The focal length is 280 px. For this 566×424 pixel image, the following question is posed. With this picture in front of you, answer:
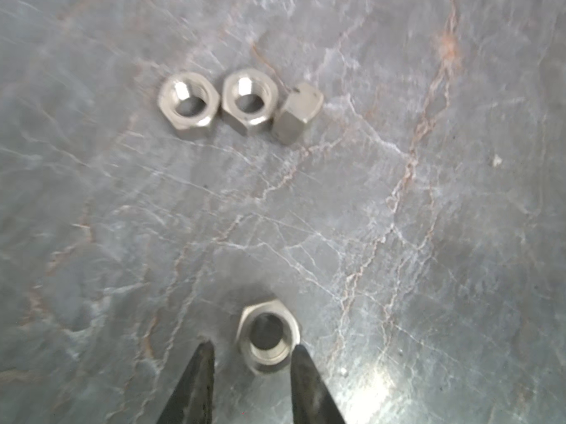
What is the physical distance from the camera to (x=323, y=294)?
121 mm

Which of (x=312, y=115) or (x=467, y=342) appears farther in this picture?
(x=467, y=342)

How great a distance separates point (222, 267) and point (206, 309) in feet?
0.054

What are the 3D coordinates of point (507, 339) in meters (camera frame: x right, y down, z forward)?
(0.094, 0.051, 0.135)

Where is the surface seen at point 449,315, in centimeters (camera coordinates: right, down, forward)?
(7.0, 4.1, 13.1)

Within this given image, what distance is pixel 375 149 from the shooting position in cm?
13.4

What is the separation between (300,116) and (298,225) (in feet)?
0.139

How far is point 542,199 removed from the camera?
5.83 inches

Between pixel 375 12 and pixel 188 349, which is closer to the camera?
pixel 188 349

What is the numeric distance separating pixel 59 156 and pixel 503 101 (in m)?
0.209

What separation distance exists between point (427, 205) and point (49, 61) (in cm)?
17.9

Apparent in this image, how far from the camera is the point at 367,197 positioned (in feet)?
0.428

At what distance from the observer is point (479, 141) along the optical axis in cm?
14.6

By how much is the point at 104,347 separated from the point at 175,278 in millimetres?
35

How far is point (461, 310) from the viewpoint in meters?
0.132

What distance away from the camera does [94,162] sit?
0.108 metres

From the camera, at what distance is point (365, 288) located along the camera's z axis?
0.409 feet

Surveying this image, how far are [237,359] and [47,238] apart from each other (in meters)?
0.088

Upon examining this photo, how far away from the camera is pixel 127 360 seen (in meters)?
0.102

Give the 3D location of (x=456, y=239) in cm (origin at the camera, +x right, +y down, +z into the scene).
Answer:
(7.6, 1.1, 13.6)
